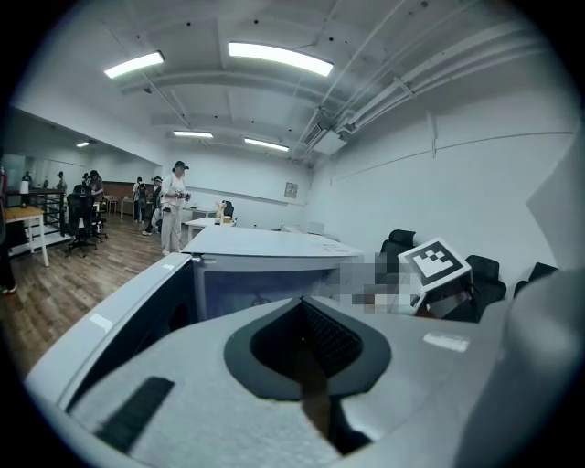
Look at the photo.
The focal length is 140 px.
Operator: The microwave seen at (265, 247) or the spot at pixel (236, 126), farther from camera?
Robot: The spot at pixel (236, 126).
Operator: How far would I have to move to get from the microwave seen at (265, 247) to the spot at pixel (236, 126) in a straight line in cm? A rough figure will do. Say it as you would aloud.
Robot: Four hundred fifty-six centimetres.
Operator: So how far is the spot at pixel (301, 264) from the spot at pixel (260, 198) in cm? A rough figure will do. Say it as you would aloud.
Robot: Four hundred eighty-eight centimetres.
Operator: The spot at pixel (301, 264) vs the spot at pixel (328, 207), which is nearer the lens?
Robot: The spot at pixel (301, 264).
Operator: How much is the distance from the spot at pixel (226, 175) to the spot at pixel (242, 138) in cm? A rough figure will do. Say it as you would aloud.
Robot: One hundred thirty-seven centimetres.
Operator: From the camera, how far is the spot at pixel (371, 160) in cm? A rough figure will do. Say it as you would aloud.
Robot: Two hundred thirteen centimetres.
Operator: How far would I have to move to get from the spot at pixel (328, 207) to the spot at pixel (371, 160) in a straight line in cm? A rough figure will do. Say it as you would aloud.
Robot: One hundred fifty-eight centimetres.
Operator: Depth of the spot at pixel (260, 198) from the viewer in cm? A rough figure will do. Say it as you would aloud.
Robot: Four hundred seventy-nine centimetres.
